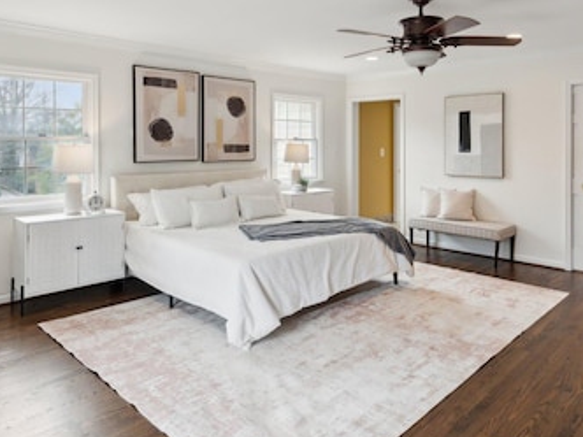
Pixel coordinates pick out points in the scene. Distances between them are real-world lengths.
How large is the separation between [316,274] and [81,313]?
1970 mm

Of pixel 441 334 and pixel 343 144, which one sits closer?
pixel 441 334

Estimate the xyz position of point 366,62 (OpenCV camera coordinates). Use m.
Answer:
(0.97, -2.02, 5.67)

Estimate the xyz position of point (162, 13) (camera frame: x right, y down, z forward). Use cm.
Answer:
(-103, -167, 360)

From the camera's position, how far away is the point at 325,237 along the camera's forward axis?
153 inches

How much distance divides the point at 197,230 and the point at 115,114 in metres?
1.51

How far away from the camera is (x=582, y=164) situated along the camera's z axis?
480cm

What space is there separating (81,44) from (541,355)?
4629 millimetres

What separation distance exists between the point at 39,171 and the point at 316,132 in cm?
366

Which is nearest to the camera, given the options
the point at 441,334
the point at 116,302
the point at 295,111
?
the point at 441,334

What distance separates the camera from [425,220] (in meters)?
5.75

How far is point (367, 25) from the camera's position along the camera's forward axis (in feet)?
12.6

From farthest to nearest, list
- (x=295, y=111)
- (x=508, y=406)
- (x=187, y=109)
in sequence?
(x=295, y=111) → (x=187, y=109) → (x=508, y=406)

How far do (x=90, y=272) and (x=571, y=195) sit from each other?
4.91 metres

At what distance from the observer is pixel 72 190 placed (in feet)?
14.0

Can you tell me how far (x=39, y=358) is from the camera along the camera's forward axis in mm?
3223

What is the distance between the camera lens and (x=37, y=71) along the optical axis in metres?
4.12

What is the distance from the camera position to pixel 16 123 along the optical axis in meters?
4.15

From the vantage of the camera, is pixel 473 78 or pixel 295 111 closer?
pixel 473 78

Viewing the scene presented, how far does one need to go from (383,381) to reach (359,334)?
66 cm

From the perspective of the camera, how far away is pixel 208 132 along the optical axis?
5376 mm

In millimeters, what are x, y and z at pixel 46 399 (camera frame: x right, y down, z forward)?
(-1318, 954, 2739)
